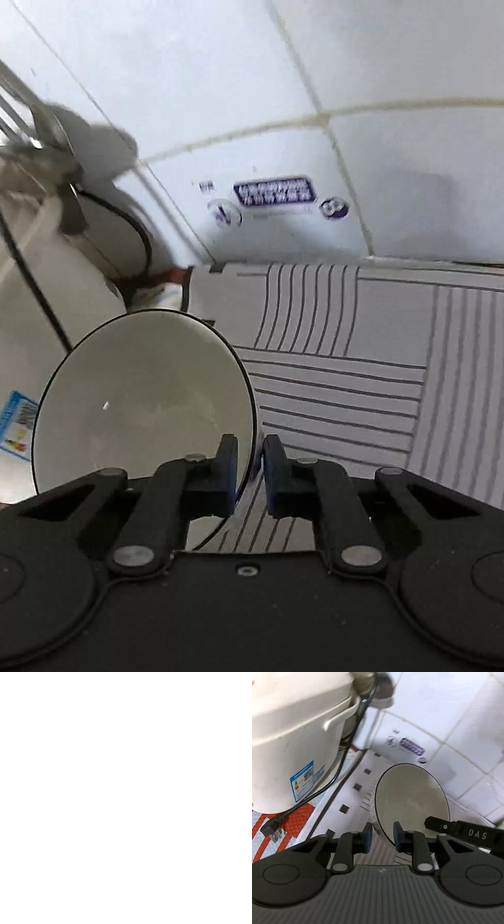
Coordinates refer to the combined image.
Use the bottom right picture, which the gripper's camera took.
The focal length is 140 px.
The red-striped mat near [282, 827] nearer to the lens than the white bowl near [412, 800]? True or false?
False.
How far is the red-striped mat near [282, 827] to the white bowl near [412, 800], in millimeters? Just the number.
223
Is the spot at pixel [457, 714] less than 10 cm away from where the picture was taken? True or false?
False.
